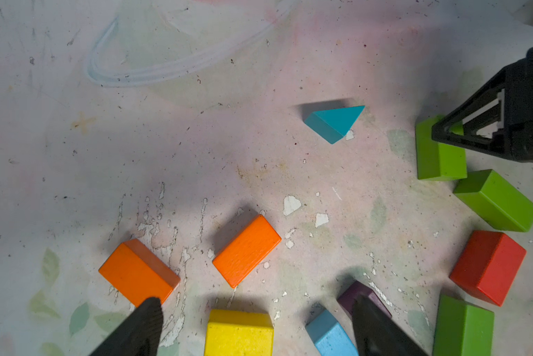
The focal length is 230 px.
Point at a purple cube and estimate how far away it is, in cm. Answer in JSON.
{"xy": [358, 288], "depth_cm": 22.4}
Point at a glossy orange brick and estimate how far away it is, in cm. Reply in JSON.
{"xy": [135, 270], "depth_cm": 19.8}
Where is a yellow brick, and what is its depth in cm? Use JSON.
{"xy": [241, 332], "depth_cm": 19.8}
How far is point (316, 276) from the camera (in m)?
0.236
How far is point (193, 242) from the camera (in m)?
0.231
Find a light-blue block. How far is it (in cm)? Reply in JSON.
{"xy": [331, 123], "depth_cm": 22.8}
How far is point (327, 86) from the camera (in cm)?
26.5
